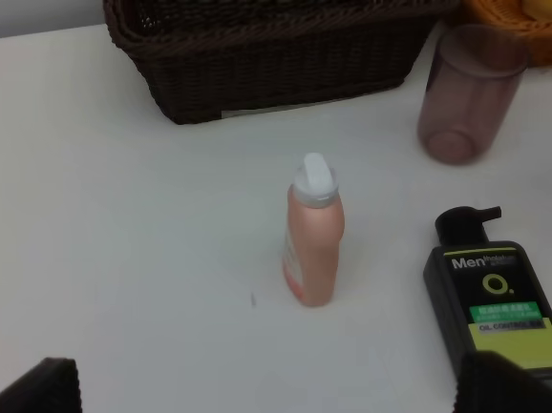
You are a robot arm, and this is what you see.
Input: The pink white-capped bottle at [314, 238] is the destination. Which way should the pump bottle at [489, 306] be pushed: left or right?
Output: Left
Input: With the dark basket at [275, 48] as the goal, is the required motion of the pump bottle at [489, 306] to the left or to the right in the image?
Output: Left
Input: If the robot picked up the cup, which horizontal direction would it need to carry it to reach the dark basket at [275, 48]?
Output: Left
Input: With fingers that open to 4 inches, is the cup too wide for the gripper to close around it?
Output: No
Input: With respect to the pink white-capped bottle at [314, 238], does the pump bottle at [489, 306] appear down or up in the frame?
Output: Down
